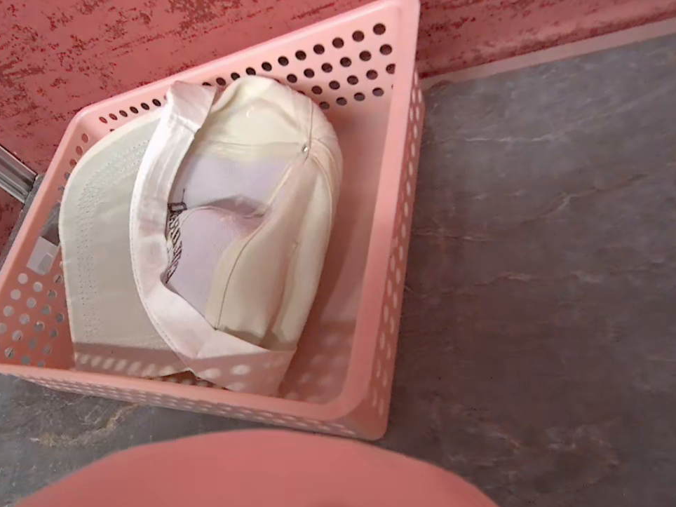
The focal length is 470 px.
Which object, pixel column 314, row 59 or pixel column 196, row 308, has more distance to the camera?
Pixel column 314, row 59.
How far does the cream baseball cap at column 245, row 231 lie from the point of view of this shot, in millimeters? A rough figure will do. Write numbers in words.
Two hundred seventy-four millimetres.
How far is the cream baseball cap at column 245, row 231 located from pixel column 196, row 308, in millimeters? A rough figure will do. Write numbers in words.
Sixty-two millimetres.
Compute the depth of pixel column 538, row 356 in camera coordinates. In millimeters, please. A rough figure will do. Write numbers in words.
Two hundred sixty-eight millimetres.
